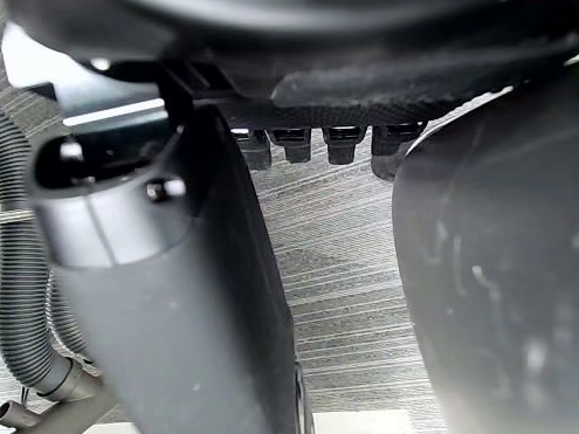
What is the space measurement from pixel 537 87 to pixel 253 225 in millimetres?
83

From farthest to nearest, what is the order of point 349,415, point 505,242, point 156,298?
point 349,415, point 505,242, point 156,298

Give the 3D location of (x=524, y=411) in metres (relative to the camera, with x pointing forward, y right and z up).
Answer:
(0.084, 0.059, -0.049)

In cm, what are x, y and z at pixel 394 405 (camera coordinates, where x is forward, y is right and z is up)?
(70.7, 21.8, -39.0)

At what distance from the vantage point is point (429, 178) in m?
0.118

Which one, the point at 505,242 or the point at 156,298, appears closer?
the point at 156,298

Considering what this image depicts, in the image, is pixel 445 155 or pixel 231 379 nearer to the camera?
pixel 231 379

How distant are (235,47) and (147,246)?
0.117ft

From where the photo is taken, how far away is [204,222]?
0.225ft

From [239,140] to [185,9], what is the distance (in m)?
0.092

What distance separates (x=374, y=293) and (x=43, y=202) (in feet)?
2.239

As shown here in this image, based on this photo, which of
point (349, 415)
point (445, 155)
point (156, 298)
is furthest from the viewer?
point (349, 415)

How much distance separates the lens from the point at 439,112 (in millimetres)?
77

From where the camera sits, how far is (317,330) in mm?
732

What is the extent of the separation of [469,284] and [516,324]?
0.053 feet

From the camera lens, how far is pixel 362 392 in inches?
28.40

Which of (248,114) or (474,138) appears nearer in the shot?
(248,114)

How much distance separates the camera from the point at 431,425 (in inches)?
27.34

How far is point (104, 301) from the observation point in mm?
68

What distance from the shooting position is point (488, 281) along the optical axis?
0.094 m

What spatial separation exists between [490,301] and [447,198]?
0.109 feet

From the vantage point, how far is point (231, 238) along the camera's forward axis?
76mm

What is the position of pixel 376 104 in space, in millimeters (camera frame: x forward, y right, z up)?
(66, 16, 21)
